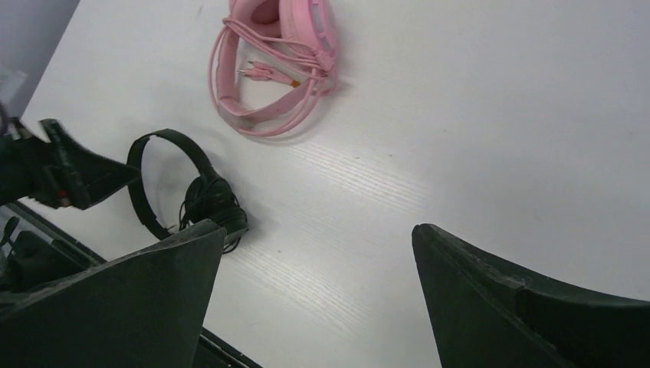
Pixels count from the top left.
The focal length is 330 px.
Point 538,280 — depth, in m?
0.079 metres, roughly.
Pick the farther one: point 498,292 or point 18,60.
It would be point 18,60.
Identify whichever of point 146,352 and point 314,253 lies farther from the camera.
point 314,253
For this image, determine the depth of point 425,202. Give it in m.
0.414 metres, roughly.
